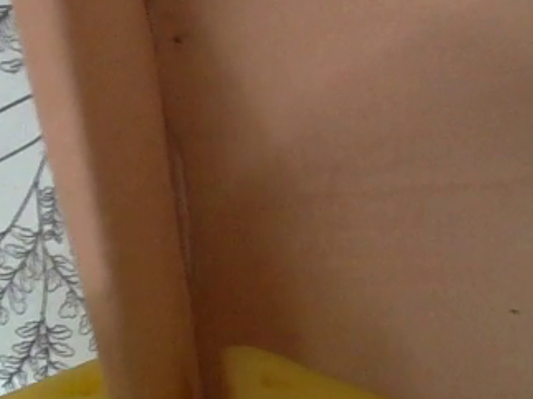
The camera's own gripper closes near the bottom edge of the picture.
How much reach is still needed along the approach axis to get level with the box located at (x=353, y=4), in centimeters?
2.1 centimeters
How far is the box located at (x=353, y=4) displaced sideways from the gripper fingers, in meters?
right 0.024 meters
